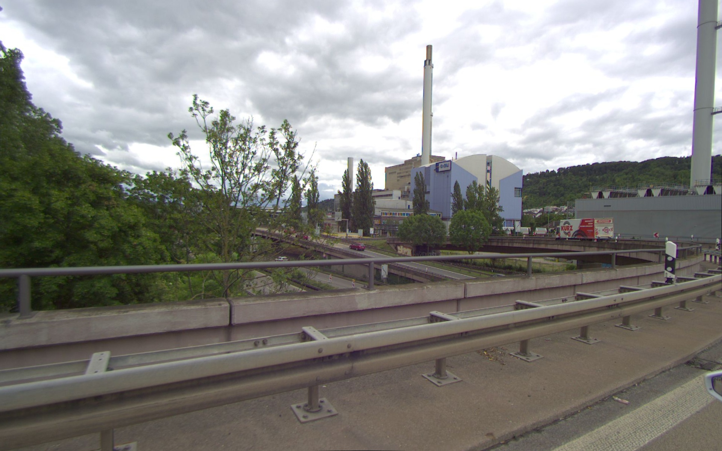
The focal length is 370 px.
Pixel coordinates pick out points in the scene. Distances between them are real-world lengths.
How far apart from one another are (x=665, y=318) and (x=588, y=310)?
278 centimetres

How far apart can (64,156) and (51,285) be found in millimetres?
5607

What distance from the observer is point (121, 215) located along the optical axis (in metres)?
17.0

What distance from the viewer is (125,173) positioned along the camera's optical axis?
1974 centimetres

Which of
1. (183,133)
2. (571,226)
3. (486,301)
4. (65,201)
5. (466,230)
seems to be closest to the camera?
(486,301)

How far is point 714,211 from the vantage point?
223 ft

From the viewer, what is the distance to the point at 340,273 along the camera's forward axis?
223 feet

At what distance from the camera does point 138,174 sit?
33.5 meters

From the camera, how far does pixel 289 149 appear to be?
1044cm

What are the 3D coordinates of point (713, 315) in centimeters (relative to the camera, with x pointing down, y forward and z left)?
(149, 661, -625)

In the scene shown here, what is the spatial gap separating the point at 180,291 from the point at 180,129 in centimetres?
805

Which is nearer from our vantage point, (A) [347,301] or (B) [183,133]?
(B) [183,133]

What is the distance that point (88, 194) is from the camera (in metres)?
16.8

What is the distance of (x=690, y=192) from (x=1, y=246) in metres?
96.0

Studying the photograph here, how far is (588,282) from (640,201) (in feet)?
295

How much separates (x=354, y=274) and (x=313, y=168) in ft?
175

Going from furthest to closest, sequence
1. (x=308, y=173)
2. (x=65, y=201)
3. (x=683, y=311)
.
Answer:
(x=65, y=201) → (x=308, y=173) → (x=683, y=311)

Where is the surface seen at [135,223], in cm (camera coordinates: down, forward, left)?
(-23, 1833, 1130)

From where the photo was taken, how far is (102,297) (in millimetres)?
17306

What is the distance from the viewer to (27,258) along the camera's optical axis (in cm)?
1763

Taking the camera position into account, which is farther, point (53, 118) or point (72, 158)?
point (53, 118)

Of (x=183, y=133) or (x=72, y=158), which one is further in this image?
(x=72, y=158)

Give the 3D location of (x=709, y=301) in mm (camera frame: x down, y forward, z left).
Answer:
(1470, 7683, -7173)
